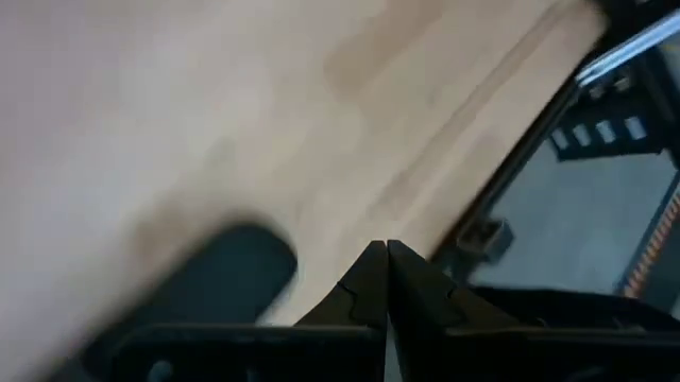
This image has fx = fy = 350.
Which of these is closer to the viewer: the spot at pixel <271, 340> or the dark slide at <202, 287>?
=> The spot at pixel <271, 340>.
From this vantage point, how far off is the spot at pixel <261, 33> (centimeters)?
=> About 32.1 centimeters.
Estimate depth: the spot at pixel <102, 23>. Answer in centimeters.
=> About 26.7 centimeters.
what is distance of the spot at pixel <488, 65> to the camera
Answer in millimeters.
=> About 450 millimeters.
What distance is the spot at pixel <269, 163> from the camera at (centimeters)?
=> About 32.3 centimeters.
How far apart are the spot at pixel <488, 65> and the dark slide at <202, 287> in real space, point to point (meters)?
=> About 0.427 meters.
